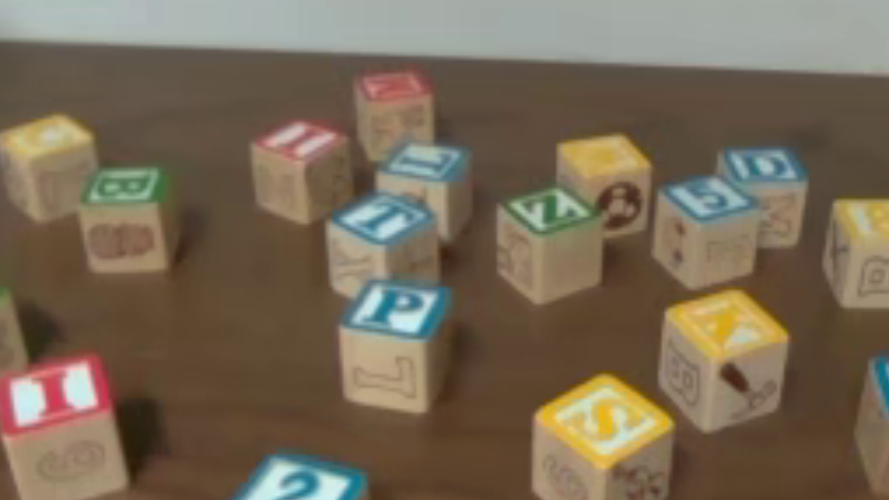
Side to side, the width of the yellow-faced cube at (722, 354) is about 3.8 cm.
